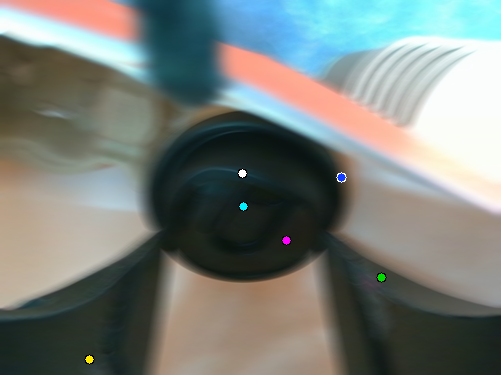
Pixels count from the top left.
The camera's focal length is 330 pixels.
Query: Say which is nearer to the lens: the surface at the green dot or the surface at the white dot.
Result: Should be the surface at the green dot.
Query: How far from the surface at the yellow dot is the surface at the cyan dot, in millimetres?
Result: Just about 82 millimeters.
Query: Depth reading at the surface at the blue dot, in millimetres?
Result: Estimated at 145 millimeters.
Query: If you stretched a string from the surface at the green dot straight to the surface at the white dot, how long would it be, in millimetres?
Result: Roughly 58 millimeters.
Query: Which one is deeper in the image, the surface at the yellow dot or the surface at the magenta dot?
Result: The surface at the magenta dot sits farther back.
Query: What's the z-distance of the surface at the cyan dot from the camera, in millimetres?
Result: Close to 140 millimeters.
